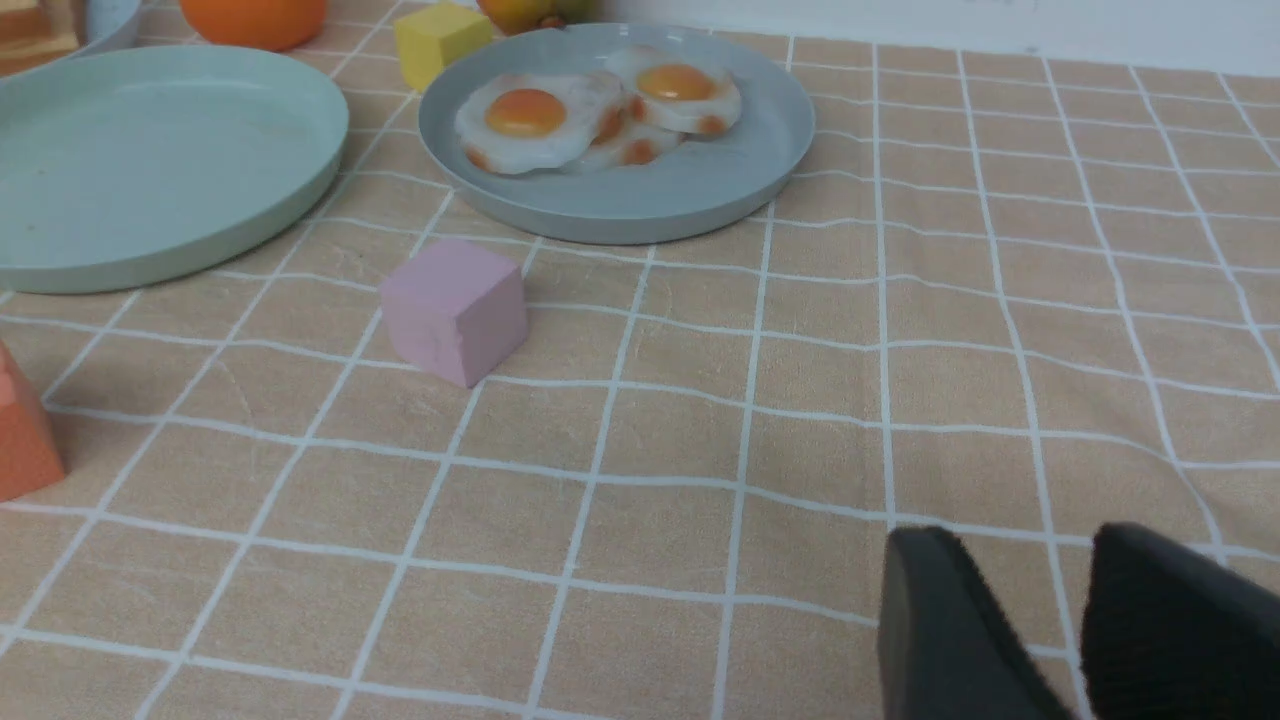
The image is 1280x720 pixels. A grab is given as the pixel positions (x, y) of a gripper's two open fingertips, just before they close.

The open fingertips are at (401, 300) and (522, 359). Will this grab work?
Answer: Yes

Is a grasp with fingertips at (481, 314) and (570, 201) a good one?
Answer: No

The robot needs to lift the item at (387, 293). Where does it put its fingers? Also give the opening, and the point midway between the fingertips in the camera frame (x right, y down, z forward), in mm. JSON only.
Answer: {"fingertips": [[375, 372], [547, 297]], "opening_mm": 70, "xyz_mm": [-70, -16, 327]}

